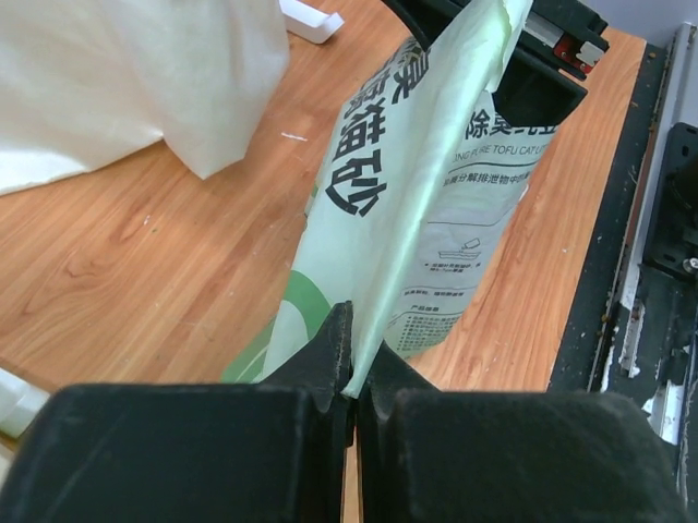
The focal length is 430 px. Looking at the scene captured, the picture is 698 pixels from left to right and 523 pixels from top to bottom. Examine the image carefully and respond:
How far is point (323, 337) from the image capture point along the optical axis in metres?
0.112

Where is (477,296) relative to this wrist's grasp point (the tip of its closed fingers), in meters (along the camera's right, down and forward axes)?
(0.102, 0.008, 0.205)

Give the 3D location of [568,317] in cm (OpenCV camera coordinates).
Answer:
(18.1, 4.4, 35.9)

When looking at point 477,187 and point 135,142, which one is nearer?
point 477,187

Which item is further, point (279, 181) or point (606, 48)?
point (279, 181)

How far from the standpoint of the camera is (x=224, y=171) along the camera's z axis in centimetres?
39.2

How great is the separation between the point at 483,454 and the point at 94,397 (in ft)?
0.100

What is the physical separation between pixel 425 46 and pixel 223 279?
0.780ft

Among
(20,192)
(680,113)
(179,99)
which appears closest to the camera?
(179,99)

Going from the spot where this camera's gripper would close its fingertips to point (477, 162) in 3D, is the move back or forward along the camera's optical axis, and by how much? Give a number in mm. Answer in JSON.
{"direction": "forward", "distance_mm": 47}

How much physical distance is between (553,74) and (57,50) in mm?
327

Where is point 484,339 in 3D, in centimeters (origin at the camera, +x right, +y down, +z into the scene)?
(10.2, 5.9, 33.8)

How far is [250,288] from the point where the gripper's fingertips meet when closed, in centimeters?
20.9

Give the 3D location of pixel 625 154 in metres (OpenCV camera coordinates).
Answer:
(0.300, -0.124, 0.468)

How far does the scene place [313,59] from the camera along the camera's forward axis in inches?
18.56

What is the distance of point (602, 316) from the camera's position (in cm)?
37.1

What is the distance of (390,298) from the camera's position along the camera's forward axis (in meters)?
0.094

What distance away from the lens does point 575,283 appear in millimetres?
369

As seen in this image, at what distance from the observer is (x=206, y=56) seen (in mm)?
287

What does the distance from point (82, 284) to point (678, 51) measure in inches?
28.55

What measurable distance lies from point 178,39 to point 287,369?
0.869ft

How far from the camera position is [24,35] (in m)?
0.286

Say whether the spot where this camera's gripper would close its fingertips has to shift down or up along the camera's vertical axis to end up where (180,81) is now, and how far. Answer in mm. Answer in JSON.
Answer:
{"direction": "up", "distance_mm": 144}

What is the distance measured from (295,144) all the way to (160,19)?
17.1 centimetres

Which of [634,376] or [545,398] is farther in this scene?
[634,376]

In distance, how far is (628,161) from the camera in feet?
1.525

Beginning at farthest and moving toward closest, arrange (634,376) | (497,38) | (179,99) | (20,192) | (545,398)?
(20,192)
(634,376)
(179,99)
(497,38)
(545,398)
